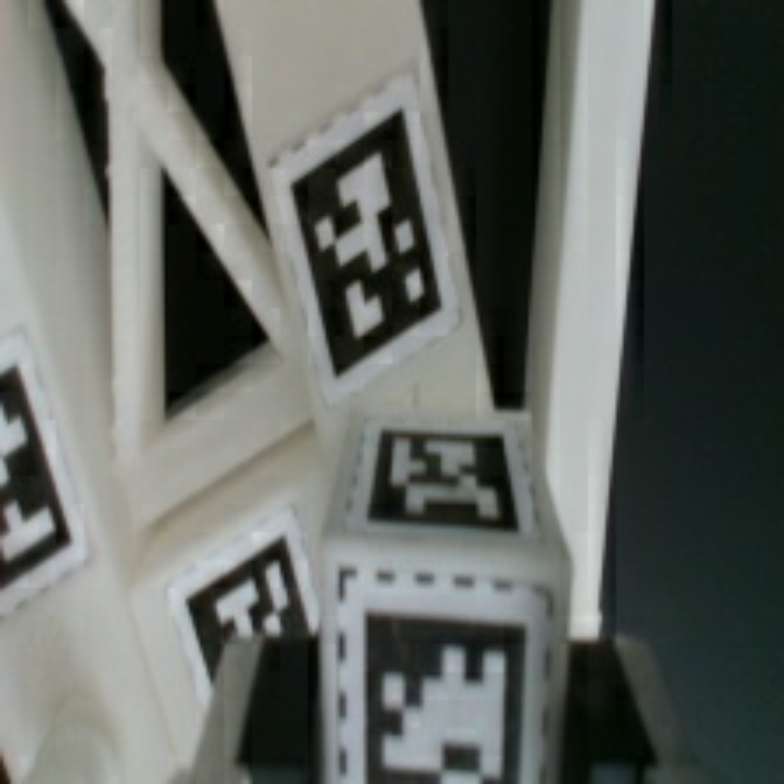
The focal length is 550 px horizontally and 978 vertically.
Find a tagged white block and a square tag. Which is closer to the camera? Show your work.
Tagged white block: pixel (446, 568), depth ≈ 6.4 cm
Square tag: pixel (362, 215), depth ≈ 9.7 cm
Compare the depths: 6.4 < 9.7
Closer: tagged white block
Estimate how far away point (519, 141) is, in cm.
18.6
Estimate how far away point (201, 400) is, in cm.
11.8
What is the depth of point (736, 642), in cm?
22.0
